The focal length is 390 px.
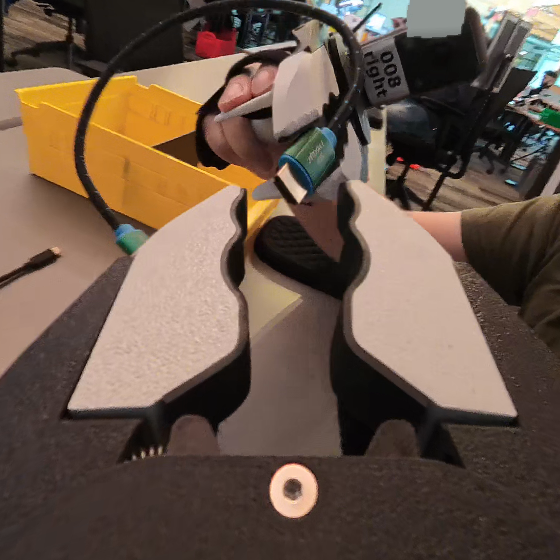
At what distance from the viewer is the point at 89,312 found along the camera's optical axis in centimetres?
8.2

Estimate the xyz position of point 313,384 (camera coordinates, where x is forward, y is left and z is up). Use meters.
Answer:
(0.375, -0.032, -0.089)

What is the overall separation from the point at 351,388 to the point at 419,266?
0.109 ft

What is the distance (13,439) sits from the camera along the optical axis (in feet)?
0.21

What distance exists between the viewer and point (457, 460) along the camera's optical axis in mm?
61

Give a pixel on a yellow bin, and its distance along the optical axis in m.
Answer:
(113, 146), 0.419 m

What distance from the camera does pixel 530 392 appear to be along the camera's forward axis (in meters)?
0.07

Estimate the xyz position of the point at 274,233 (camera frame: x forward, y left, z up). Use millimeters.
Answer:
(516, 5, 65)

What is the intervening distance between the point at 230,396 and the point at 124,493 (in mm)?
25

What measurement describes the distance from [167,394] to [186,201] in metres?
0.39

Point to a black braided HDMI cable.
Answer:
(82,143)

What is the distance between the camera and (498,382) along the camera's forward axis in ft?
0.23

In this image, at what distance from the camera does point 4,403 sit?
2.71 inches

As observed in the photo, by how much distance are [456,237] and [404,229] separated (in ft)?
1.25

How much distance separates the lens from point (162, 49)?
4.832 feet

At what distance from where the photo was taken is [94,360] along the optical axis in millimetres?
74
